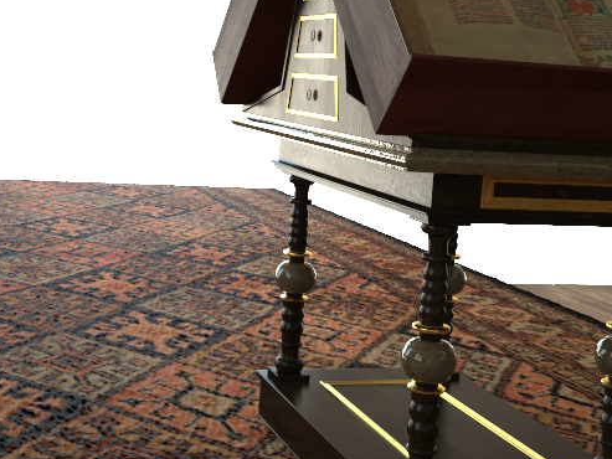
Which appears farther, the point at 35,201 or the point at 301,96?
the point at 35,201

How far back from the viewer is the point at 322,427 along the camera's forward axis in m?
3.71

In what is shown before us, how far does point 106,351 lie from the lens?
5082 millimetres

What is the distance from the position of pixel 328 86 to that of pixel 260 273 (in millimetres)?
4007

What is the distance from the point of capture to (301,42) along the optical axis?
143 inches

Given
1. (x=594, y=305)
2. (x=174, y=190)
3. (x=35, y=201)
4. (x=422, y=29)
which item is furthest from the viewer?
(x=174, y=190)

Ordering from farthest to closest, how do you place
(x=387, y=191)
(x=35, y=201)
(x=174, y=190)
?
(x=174, y=190) → (x=35, y=201) → (x=387, y=191)

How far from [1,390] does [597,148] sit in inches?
102

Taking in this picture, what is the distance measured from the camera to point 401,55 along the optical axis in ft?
8.66

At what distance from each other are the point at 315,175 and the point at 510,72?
1.17 meters

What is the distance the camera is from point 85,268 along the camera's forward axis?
6992 millimetres

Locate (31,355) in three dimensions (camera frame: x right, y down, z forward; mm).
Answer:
(-1226, 562, 4912)

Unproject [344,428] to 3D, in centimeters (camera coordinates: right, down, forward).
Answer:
(13, 66, 372)

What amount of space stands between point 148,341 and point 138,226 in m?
3.69

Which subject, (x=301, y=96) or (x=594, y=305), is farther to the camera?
(x=594, y=305)

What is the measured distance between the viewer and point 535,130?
2896mm

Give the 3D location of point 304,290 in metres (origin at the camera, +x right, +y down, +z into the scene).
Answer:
(-0.01, 0.23, 4.17)

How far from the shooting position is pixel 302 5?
3619 mm

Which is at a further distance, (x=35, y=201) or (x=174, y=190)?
(x=174, y=190)

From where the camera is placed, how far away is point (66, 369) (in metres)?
4.75

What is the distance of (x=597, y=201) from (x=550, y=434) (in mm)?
1042

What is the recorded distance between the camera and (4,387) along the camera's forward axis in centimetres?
443

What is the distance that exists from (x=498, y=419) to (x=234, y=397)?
1139 mm
